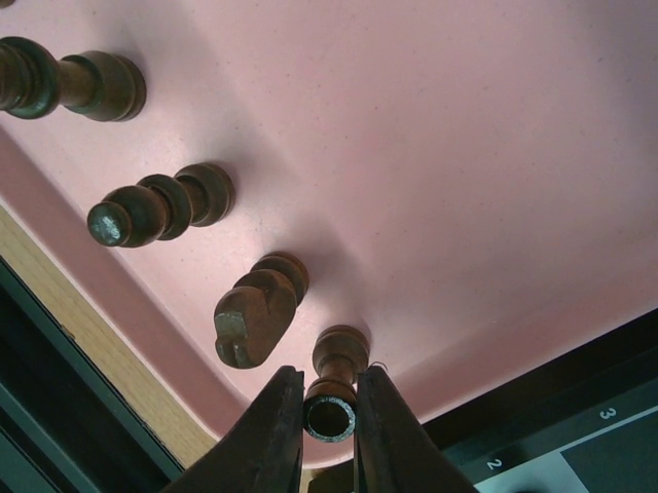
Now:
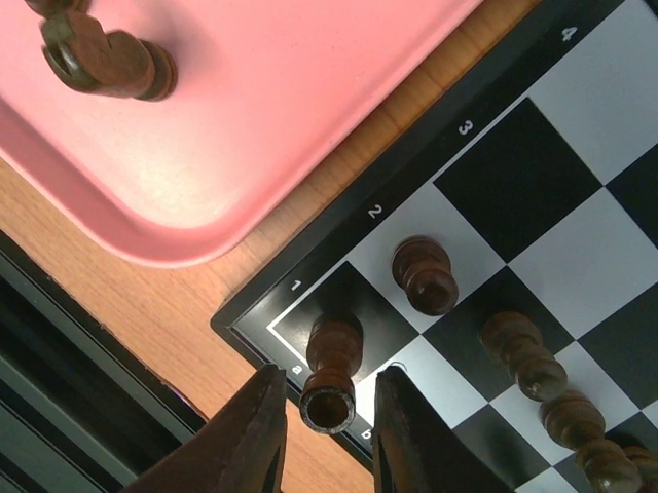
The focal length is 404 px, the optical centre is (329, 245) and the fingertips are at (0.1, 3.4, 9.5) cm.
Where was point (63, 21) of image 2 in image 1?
[239, 318]
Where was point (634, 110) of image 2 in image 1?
out of view
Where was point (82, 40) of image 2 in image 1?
[252, 334]
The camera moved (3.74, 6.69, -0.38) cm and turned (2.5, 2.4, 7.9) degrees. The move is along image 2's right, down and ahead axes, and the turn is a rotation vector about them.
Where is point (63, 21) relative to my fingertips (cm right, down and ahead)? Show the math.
In image 1: (239, 318)
Lens distortion: small
Corrected for the turn = (239, 318) rotated by (-2.5, -2.4, -7.9) degrees = (233, 350)
Shift in y = 350 − 21 = 329 px
Pixels from centre = 350 − 245 = 105 px
Depth = (focal length × move down − pixels from centre × move ahead) / shift = (404 × 6.69 − 105 × (-0.38)) / 329 = (2702.76 − (-39.9)) / 329 = 2742.66 / 329 = 8.3 cm
Right of the camera = (x − centre x) × depth / focal length = (63 − 329) × 8.3 / 404 = -5.5 cm
Down from the camera = (y − centre y) × depth / focal length = (21 − 245) × 8.3 / 404 = -4.6 cm
Offset = (right, down, depth) − fingertips = (-5.5, -4.6, 8.3) − (0.1, 3.4, 9.5) = (-5.6, -8.0, -1.2) cm
Between the fingers? no
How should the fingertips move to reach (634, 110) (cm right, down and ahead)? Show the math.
In image 1: out of view, so can't triangulate
Estimated depth ≈ 10.0 cm
Right of the camera ≈ 7.7 cm
Down from the camera ≈ -3.4 cm
Offset = (right, down, depth) − fingertips = (7.7, -3.4, 10.0) − (0.1, 3.4, 9.5) = (7.6, -6.8, 0.5) cm
Between the fingers? no
